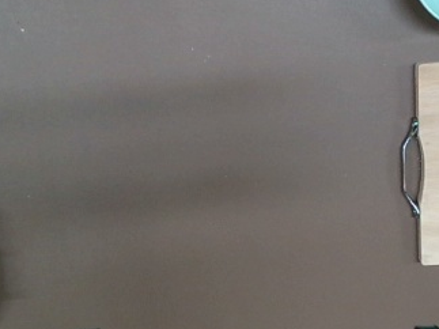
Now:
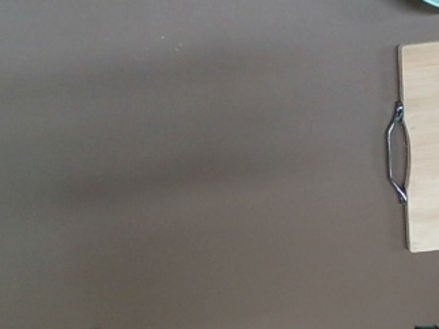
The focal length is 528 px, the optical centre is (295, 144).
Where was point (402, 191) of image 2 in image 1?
[416, 204]
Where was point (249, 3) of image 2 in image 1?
[275, 19]
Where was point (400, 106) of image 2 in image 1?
[415, 122]
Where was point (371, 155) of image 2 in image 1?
[386, 168]
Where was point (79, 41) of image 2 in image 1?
[114, 50]
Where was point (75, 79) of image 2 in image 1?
[108, 85]
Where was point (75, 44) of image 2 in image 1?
[110, 52]
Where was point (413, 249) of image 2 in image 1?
[425, 262]
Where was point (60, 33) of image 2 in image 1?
[97, 41]
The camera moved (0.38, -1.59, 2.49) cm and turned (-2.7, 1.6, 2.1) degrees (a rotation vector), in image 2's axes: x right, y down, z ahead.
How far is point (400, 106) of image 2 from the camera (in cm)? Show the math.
In image 1: (415, 122)
Lens distortion: small
Corrected for the turn = (415, 122) rotated by (2.7, -1.6, -2.1) degrees = (399, 93)
Disparity in y = 93 - 106 = -13 px
Pixels from centre = 93 - 144 = -51 px
Depth = (focal length * move down - pixels from centre * move ahead) / disparity = (528 * (-1.59) - (-51) * 2.49) / (-13) = (-839.52 - (-126.99)) / (-13) = -712.53 / (-13) = 54.8 cm
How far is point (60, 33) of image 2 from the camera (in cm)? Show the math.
In image 1: (97, 41)
Lens distortion: small
Corrected for the turn = (97, 41) rotated by (2.7, -1.6, -2.1) degrees = (74, 21)
Disparity in x = 74 - 60 = 14 px
Pixels from centre = 74 - 295 = -221 px
Depth = (focal length * move right - pixels from centre * move ahead) / disparity = (528 * 0.38 - (-221) * 2.49) / 14 = (200.64 - (-550.29)) / 14 = 750.93 / 14 = 53.6 cm
